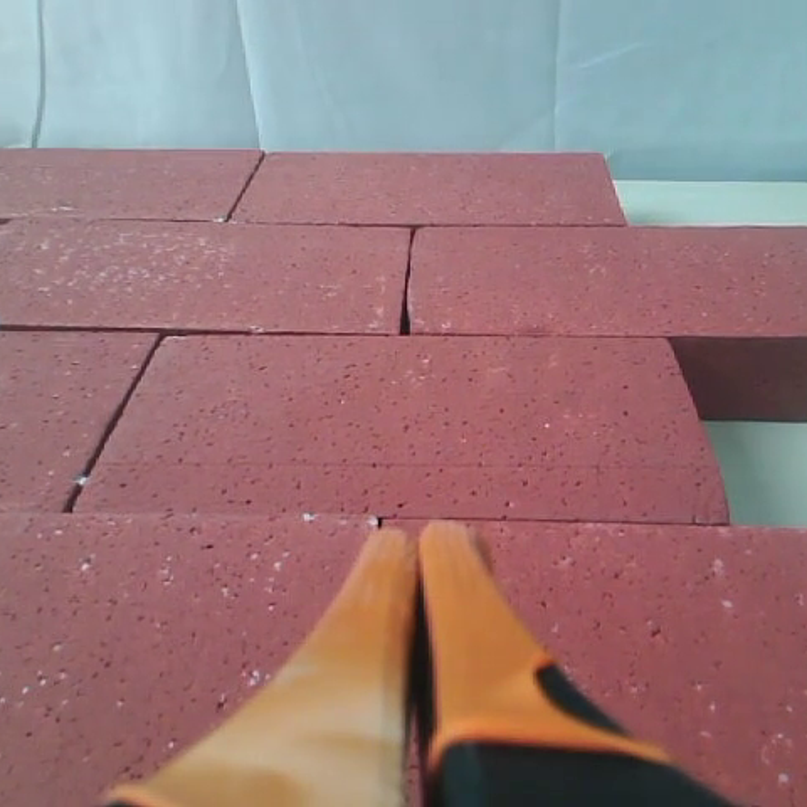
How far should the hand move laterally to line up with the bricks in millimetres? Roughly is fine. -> left by 9 millimetres
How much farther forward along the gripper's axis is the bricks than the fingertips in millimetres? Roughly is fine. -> 207 millimetres
